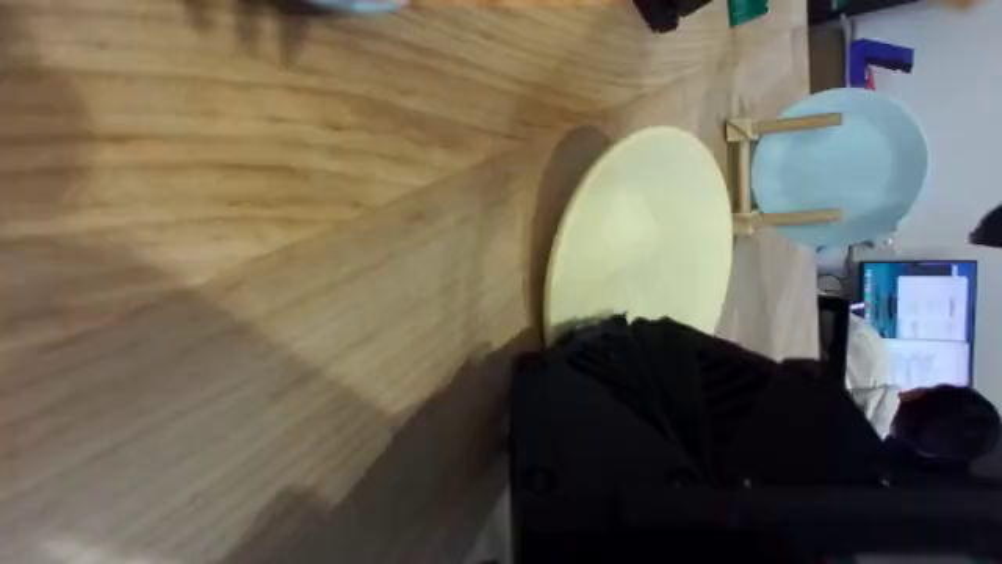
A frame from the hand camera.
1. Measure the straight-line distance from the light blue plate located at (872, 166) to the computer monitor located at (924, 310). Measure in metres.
2.154 meters
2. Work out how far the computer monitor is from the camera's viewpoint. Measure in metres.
2.108 meters
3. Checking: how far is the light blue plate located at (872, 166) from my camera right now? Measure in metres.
0.410 meters
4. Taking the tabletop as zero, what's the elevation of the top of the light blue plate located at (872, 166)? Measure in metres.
0.113 meters
